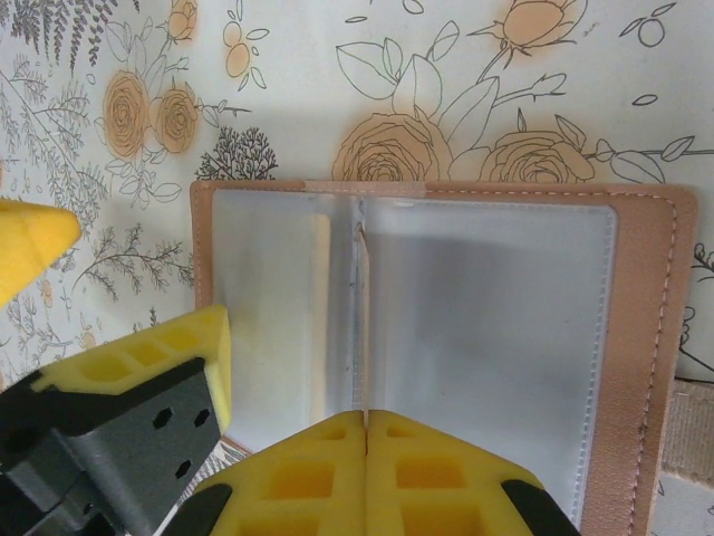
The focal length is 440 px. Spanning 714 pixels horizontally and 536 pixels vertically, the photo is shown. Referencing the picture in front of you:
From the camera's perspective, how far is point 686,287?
90 mm

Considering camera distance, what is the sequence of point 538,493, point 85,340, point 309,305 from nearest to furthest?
point 538,493, point 309,305, point 85,340

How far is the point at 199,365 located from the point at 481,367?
0.078m

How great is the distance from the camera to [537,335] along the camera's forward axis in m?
0.106

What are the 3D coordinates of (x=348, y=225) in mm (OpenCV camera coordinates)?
(-4, -13, 133)

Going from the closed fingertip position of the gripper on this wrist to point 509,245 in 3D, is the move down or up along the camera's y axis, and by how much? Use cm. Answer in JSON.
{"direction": "up", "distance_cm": 4.1}

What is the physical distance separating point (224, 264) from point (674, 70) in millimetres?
142

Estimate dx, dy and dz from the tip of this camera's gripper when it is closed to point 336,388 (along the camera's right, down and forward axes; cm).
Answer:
(-0.9, 0.3, 4.7)

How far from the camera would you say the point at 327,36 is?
5.34 inches

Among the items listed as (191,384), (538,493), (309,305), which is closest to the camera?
(538,493)

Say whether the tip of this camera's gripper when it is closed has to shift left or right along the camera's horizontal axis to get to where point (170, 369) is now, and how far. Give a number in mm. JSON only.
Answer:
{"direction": "left", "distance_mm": 53}

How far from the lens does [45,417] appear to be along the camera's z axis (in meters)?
0.095

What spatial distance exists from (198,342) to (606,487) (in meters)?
0.115

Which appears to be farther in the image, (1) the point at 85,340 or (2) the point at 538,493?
(1) the point at 85,340

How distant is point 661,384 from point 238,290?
0.422 feet

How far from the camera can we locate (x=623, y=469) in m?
0.099

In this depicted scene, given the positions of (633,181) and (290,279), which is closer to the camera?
(633,181)

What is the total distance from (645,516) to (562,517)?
0.064 meters

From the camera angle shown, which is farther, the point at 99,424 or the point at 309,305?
the point at 309,305

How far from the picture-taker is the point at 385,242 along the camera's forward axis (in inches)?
5.00

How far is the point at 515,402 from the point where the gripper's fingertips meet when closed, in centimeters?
4.3

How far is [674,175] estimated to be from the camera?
0.090 meters

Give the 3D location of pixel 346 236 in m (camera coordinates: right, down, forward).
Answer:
(-0.004, -0.010, 0.133)

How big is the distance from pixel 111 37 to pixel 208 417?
0.606 ft

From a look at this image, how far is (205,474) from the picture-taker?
19.5cm

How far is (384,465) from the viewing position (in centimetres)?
6.9

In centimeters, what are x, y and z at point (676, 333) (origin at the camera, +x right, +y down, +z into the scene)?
(6.7, 1.4, 9.2)
